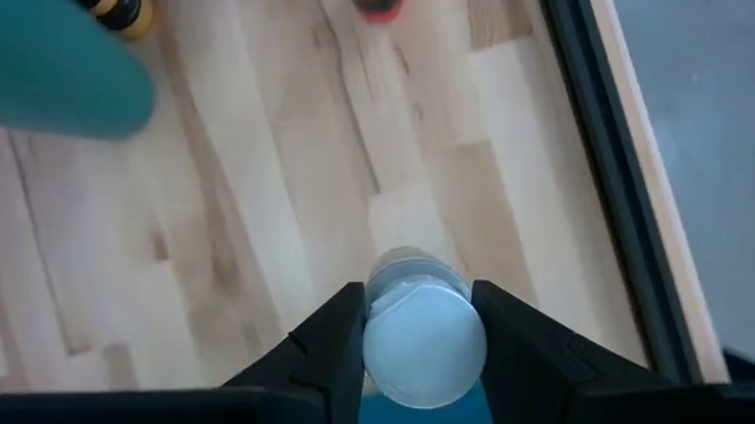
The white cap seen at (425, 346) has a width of 2.6 centimetres.
